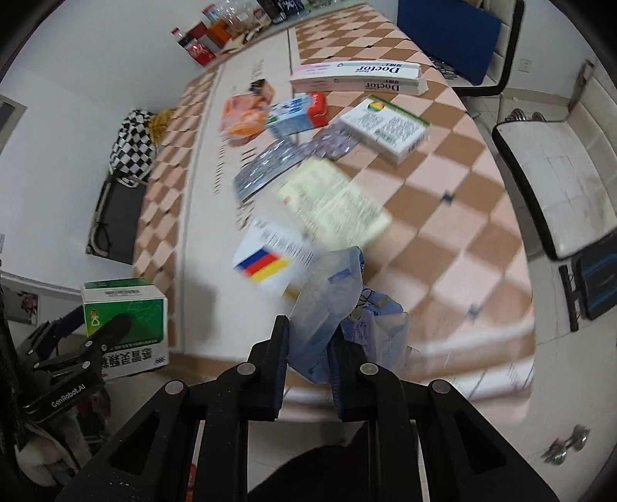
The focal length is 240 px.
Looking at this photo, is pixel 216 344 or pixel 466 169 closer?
pixel 466 169

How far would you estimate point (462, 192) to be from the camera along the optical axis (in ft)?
0.719

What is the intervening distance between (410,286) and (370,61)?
1.140 ft

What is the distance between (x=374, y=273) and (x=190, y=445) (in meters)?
0.228

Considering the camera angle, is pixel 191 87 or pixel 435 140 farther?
pixel 191 87

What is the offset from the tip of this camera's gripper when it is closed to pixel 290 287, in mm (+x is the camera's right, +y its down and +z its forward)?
(-18, -8, 146)

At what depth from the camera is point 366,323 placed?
0.146 meters

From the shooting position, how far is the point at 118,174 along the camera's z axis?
2.852 ft

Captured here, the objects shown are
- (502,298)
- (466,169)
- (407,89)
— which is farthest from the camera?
(407,89)

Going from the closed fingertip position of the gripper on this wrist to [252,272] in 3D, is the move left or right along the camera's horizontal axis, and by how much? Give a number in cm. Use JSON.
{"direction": "left", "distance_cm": 7.0}

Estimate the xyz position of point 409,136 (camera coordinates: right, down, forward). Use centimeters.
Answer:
(12.2, -14.7, 23.2)

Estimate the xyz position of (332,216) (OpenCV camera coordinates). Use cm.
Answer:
(2.9, -4.9, 25.3)

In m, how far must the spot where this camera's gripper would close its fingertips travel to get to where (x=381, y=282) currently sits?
0.137

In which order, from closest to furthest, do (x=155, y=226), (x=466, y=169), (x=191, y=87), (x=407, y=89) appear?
(x=466, y=169), (x=407, y=89), (x=155, y=226), (x=191, y=87)

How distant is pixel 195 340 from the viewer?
336 millimetres

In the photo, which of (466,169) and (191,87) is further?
(191,87)

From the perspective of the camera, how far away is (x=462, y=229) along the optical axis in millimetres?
213

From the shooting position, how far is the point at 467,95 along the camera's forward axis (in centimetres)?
56.3

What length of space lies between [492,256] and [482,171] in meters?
0.105

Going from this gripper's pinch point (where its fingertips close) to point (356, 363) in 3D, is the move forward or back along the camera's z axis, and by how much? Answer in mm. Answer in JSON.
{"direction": "back", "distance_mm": 46}

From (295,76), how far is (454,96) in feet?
0.881

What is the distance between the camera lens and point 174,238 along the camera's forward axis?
1.351 feet

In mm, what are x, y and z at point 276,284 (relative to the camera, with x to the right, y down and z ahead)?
(-35, 26, 285)

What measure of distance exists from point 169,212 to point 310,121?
13.58 inches

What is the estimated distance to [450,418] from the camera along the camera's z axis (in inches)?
1.89

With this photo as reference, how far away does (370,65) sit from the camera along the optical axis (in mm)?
268

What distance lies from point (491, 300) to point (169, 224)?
1.787 feet
